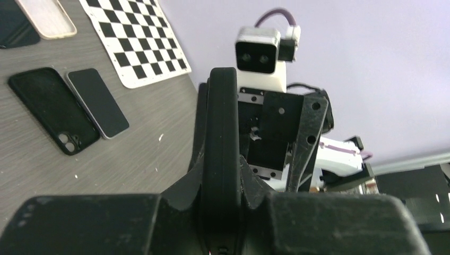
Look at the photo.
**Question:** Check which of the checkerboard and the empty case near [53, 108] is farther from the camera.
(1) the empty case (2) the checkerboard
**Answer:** 2

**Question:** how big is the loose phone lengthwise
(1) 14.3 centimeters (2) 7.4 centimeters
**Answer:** 1

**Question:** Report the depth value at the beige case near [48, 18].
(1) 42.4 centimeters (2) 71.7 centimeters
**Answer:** 1

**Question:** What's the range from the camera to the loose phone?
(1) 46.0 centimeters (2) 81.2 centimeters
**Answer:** 1

